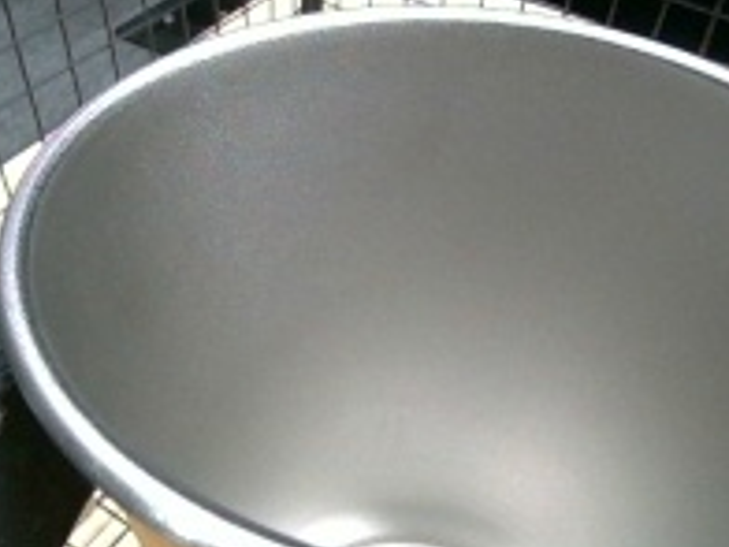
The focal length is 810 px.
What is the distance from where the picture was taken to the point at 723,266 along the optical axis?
0.083 meters

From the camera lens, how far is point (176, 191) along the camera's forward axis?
0.085 meters

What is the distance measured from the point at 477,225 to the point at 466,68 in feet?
0.067

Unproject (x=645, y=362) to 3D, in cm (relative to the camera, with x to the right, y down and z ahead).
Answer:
(3.3, 1.0, 9.5)

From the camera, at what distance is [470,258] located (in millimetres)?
105

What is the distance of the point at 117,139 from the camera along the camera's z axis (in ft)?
0.250

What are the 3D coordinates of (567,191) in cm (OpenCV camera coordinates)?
(2.4, -1.0, 9.6)

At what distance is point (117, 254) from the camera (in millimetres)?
79

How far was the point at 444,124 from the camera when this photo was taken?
97mm

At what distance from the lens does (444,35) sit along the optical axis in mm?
91

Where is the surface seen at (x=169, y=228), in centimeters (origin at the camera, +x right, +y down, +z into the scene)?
(-2.1, -0.5, 8.6)

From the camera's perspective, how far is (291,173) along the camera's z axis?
0.313 feet

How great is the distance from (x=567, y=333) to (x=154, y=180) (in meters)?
0.054

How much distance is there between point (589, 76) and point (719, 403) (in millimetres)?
38

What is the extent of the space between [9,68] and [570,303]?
1617 mm

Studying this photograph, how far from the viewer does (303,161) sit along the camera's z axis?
0.314ft

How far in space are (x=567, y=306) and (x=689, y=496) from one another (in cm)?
2.7

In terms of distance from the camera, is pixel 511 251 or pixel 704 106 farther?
pixel 511 251
